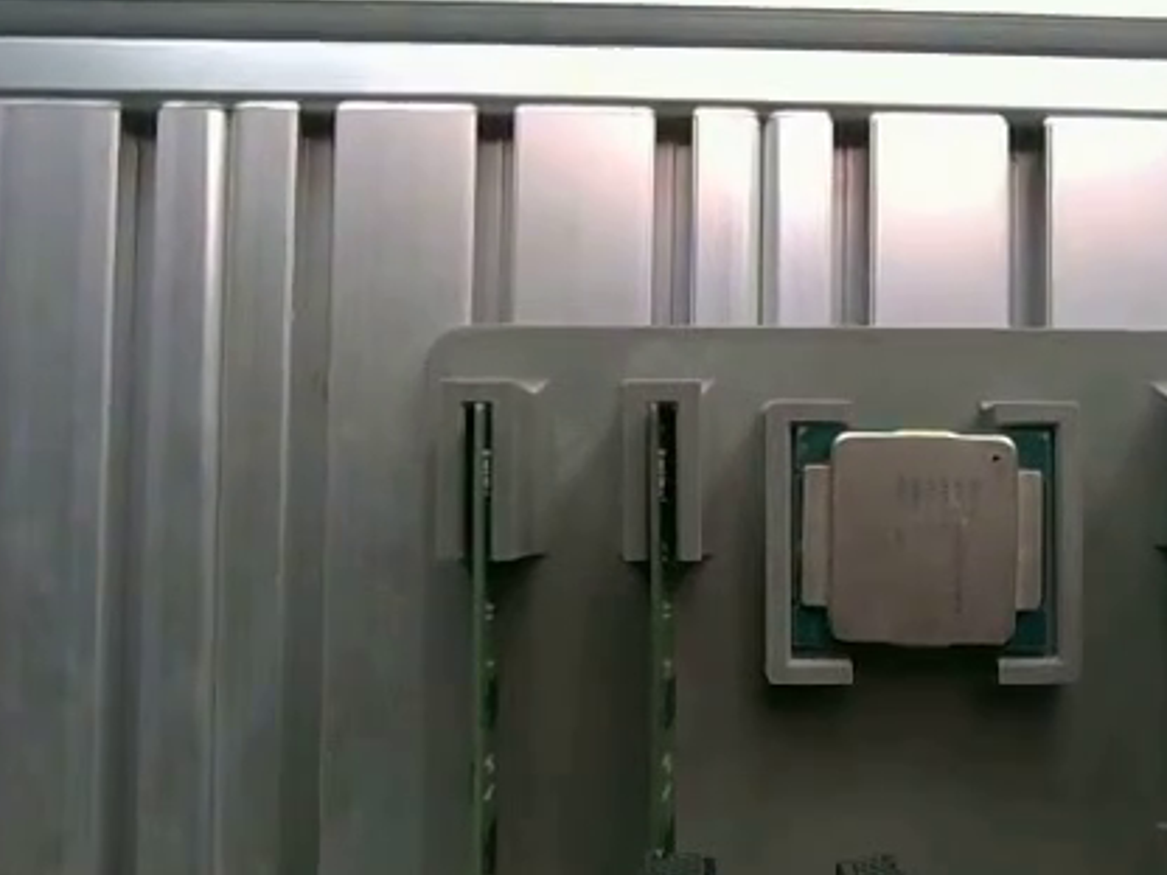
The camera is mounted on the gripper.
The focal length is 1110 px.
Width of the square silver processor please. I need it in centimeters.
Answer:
3.8 centimeters
